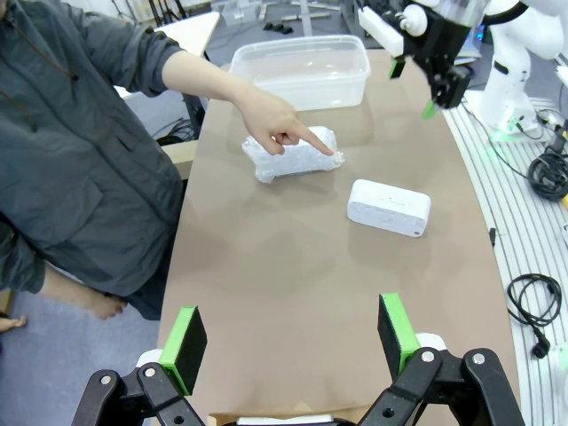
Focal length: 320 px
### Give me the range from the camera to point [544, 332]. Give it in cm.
50.6

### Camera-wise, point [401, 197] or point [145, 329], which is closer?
point [401, 197]

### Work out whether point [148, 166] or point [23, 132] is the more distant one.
point [148, 166]

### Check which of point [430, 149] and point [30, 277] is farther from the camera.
point [430, 149]

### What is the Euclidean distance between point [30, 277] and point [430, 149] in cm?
83.7

